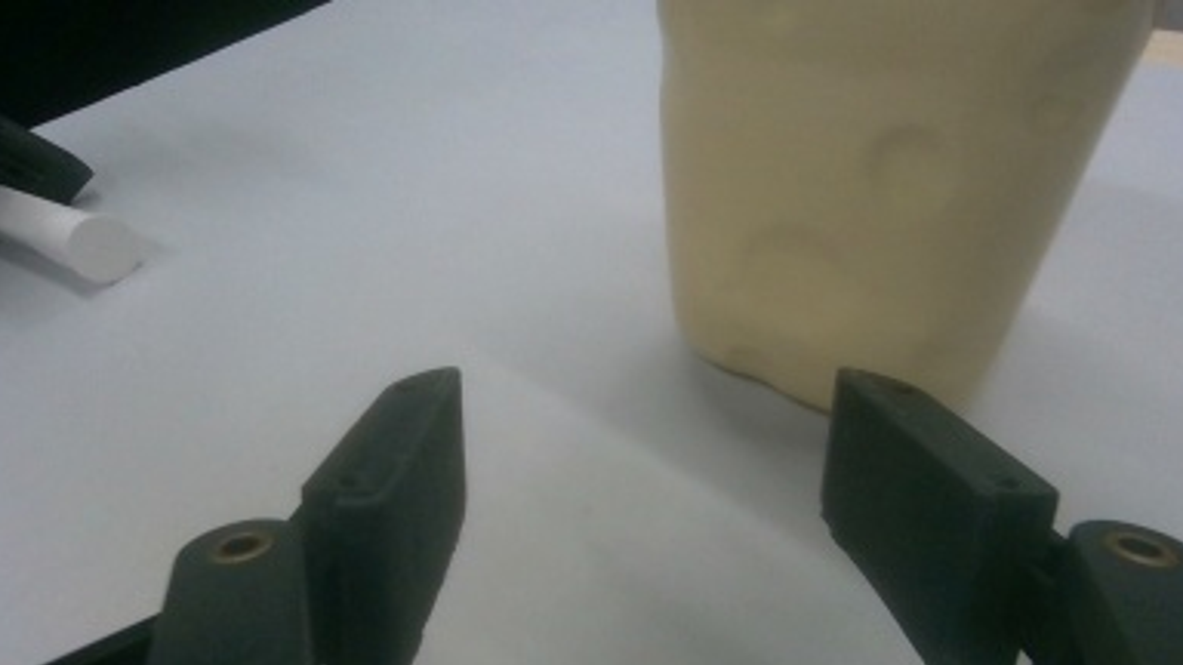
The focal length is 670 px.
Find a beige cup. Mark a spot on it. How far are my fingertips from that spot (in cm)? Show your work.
Where the fingertips would meet: pixel (640, 408), depth ≈ 11.2 cm
Beige cup: pixel (879, 124), depth ≈ 11.6 cm
Forward = object depth - fingertip depth = 11.6 - 11.2 = 0.4 cm
Right of the fingertips ≈ 4.2 cm
Down from the fingertips ≈ -4.9 cm
Total distance = √(forward² + right² + down²) = √(0.4² + 4.2² + (-4.9)²) = 6.5 cm
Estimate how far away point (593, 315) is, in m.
0.220
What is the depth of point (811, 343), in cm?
15.9
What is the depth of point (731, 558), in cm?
15.6
